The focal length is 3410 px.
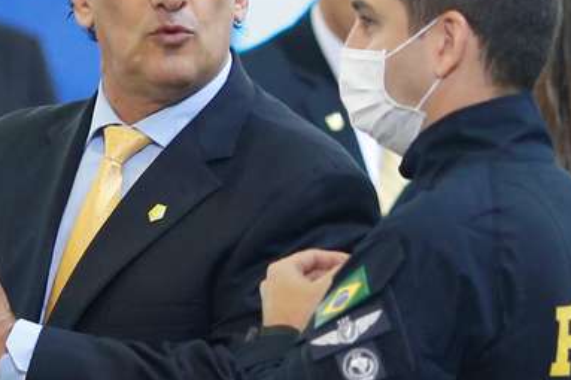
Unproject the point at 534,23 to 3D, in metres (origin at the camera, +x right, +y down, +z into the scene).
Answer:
(0.35, -0.24, 4.87)

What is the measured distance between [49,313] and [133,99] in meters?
0.45

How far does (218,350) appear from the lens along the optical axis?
5.06m

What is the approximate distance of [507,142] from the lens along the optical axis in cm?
474

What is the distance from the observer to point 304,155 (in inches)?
208

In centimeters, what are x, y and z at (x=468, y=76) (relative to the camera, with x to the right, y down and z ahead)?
(26, -16, 484)

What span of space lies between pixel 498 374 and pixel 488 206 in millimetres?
230

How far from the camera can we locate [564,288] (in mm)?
4563

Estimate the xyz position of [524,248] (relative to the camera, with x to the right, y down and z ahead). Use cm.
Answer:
(32, 8, 453)

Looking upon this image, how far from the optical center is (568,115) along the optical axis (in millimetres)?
7295

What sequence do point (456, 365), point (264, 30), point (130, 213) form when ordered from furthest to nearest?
point (264, 30), point (130, 213), point (456, 365)

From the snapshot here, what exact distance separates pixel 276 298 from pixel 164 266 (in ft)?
1.24

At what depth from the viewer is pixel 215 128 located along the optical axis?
538 centimetres

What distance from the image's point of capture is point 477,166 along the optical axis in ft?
15.4

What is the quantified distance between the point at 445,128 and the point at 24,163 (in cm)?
113

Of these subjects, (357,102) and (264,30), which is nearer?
(357,102)

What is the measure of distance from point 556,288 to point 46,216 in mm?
1186

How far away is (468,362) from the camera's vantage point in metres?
4.51

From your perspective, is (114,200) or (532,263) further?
(114,200)

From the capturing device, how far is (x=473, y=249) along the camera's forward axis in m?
4.48

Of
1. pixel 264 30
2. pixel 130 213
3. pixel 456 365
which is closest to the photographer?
pixel 456 365

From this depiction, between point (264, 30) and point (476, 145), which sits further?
point (264, 30)

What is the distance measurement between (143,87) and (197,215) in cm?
36
